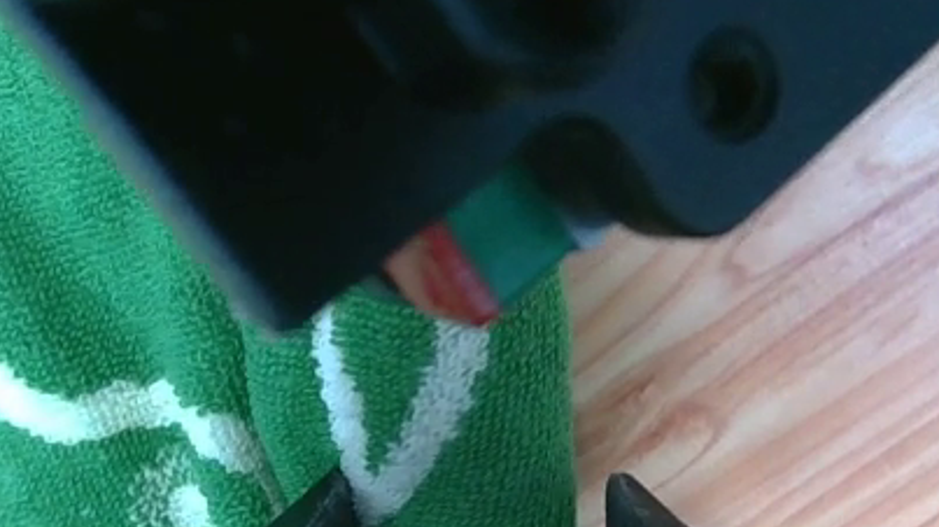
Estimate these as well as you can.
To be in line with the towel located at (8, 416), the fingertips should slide 75 millimetres left.
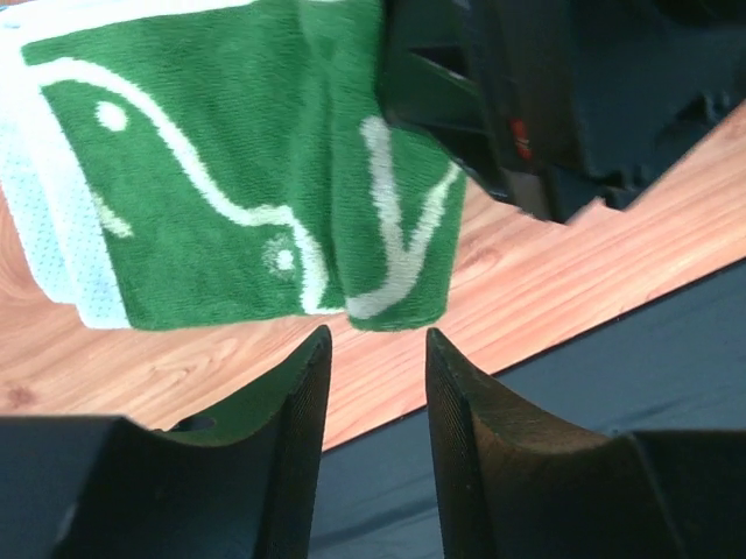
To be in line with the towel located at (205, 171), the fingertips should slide 65 millimetres left.
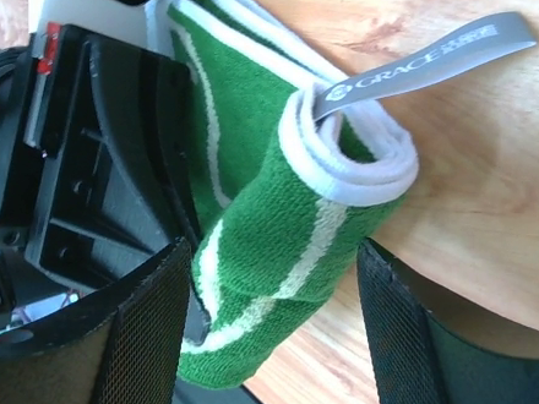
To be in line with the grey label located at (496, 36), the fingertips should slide 57 millimetres right.
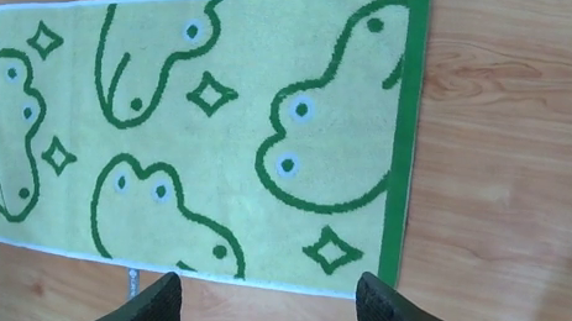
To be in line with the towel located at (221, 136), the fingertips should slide 42 millimetres left.
